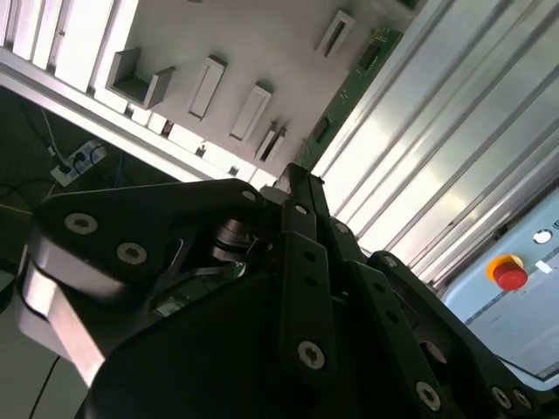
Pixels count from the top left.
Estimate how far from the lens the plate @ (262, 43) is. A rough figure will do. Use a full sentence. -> The scene depth at the plate @ (262, 43) is 30 centimeters.
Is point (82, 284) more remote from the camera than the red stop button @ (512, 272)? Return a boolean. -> false
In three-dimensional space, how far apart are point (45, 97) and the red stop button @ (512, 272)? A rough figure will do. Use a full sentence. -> Between point (45, 97) and the red stop button @ (512, 272), the distance is 50 centimeters.
